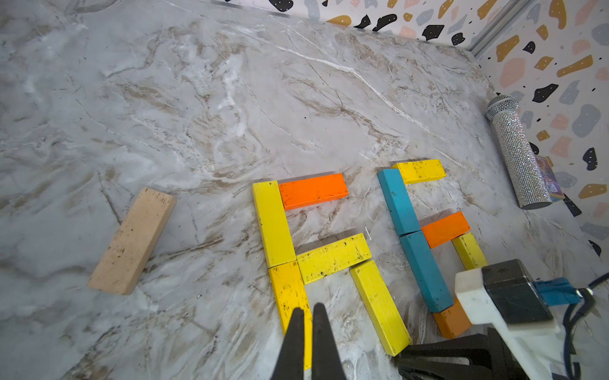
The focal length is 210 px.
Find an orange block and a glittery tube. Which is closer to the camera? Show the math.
Orange block: at (316, 190), depth: about 26.3 cm
Glittery tube: at (527, 181), depth: about 37.9 cm
Compare the depths: 26.3 < 37.9
Answer: orange block
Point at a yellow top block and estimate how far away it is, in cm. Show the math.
Pixel: (388, 322)
Edge pixels: (368, 314), (393, 302)
Span in the image = sqrt((393 - 368)^2 + (314 - 302)^2) = 28 px
Actual span: about 3.2 cm
Distance from the camera = focal length * actual span / span in the image = 210 * 3.2 / 28 = 24.0 cm
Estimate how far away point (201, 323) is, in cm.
19.4
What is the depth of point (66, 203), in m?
0.197
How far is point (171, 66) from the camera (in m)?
0.283
